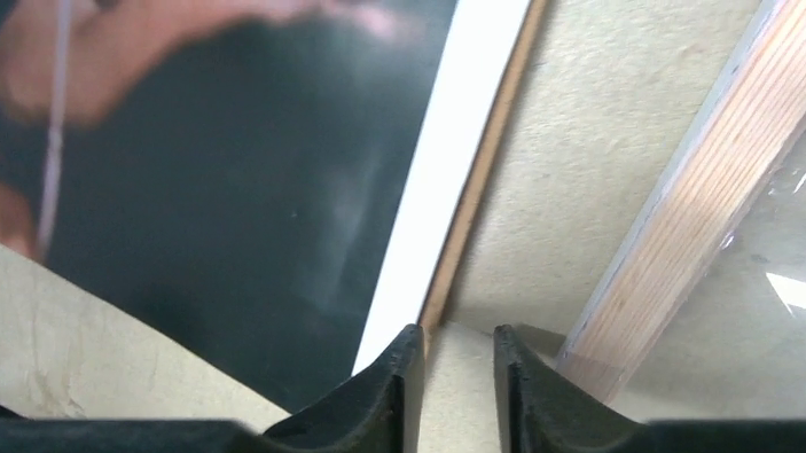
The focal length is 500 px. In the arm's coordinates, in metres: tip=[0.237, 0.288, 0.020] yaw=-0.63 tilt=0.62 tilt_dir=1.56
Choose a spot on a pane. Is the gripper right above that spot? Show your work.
Pane: at (800, 335)
Going straight down, the gripper lands at: (468, 324)
Error right in the picture ≈ 0.089 m
Error up in the picture ≈ 0.013 m (as if seen from straight overhead; perspective puts the point's pixel below the landing spot)
Picture right, in the arm's axes = (cos(yaw), sin(yaw)) = (cos(-0.63), sin(-0.63)) = (0.808, -0.589)
Picture up, in the arm's axes = (-sin(yaw), cos(yaw)) = (0.589, 0.808)
Move = error right × picture right + error up × picture up = 0.089 × (0.808, -0.589) + 0.013 × (0.589, 0.808) = (0.080, -0.042) m
Goal = tip + move = (0.237, 0.288) + (0.080, -0.042) = (0.317, 0.246) m
Distance to move = √(0.080² + (-0.042)²) = 0.090 m
Lined up (within 0.02 m)? 0.090 ≥ 0.02, so no
